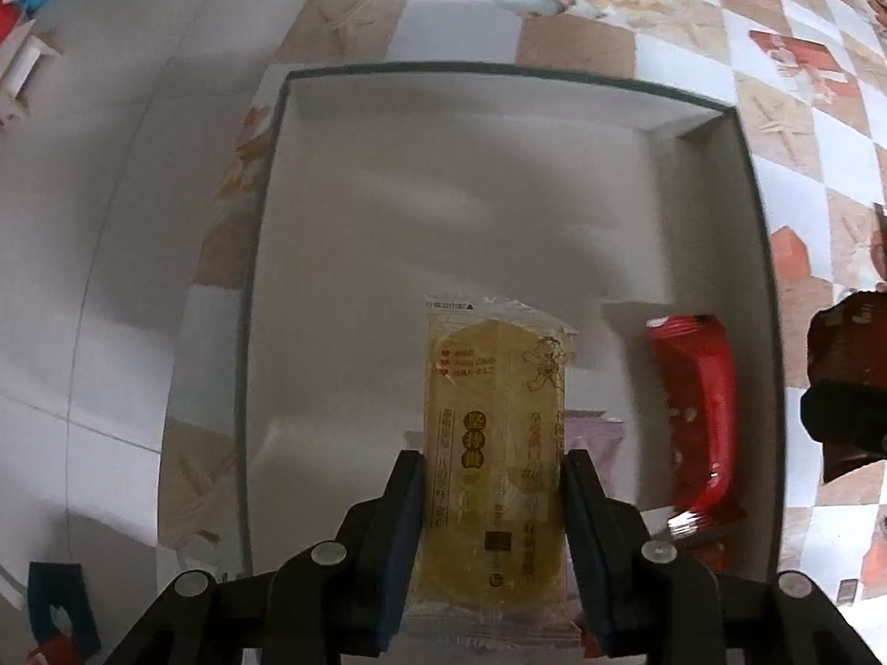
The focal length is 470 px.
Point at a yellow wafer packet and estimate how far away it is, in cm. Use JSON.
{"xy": [492, 468], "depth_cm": 11.8}
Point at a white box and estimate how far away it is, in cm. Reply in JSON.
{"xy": [504, 83], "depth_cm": 18.6}
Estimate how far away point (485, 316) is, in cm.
13.5
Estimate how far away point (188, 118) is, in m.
0.78
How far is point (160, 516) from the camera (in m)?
0.17
